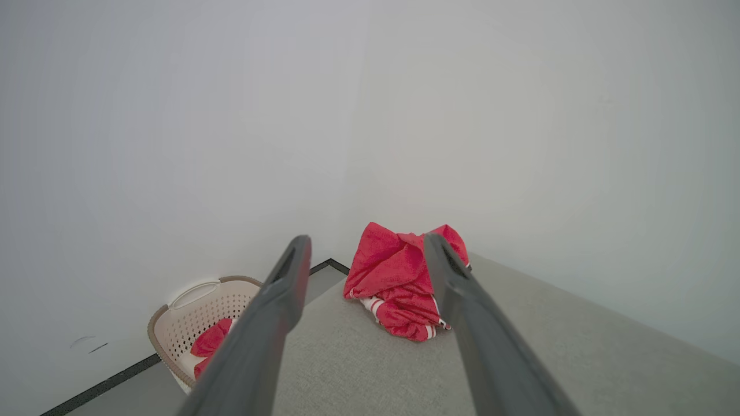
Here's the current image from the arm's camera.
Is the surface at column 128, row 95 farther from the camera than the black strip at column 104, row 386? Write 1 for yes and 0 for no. 0
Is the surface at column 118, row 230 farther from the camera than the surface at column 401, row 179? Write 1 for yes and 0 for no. 0
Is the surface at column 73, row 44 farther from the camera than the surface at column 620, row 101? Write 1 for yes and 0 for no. 0
